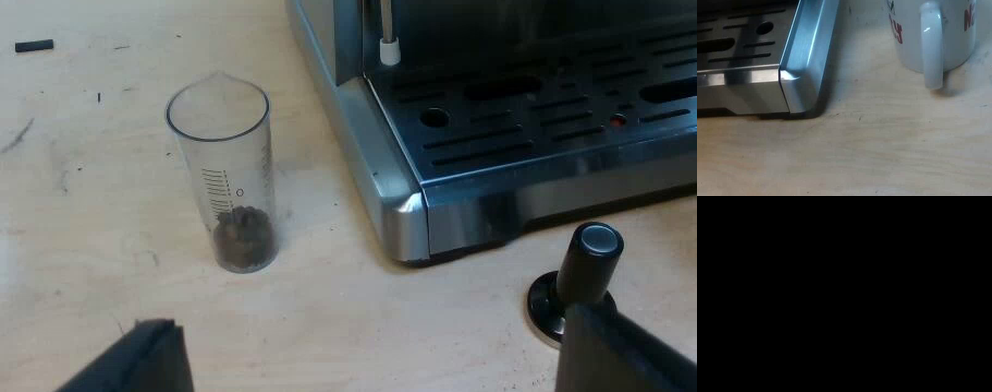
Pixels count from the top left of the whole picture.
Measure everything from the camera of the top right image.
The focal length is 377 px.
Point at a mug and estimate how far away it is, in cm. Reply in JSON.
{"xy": [934, 26], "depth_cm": 29.6}
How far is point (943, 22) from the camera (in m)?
0.32
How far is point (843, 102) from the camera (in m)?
0.38
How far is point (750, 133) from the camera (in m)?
0.38
